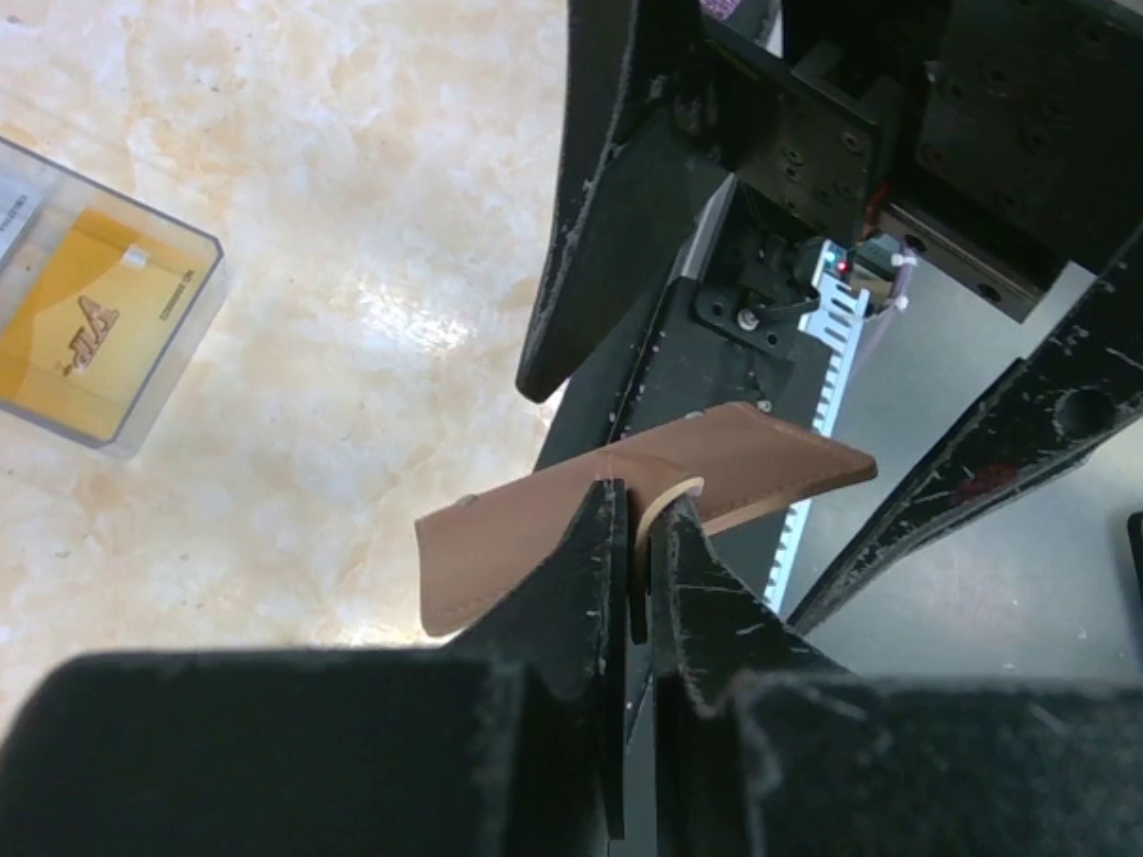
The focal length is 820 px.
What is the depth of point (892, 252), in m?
0.551
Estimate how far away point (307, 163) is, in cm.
41.1
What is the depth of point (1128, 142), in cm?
11.4
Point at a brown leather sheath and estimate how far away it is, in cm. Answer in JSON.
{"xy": [738, 458], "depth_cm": 18.0}
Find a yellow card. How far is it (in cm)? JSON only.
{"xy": [70, 360], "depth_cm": 33.4}
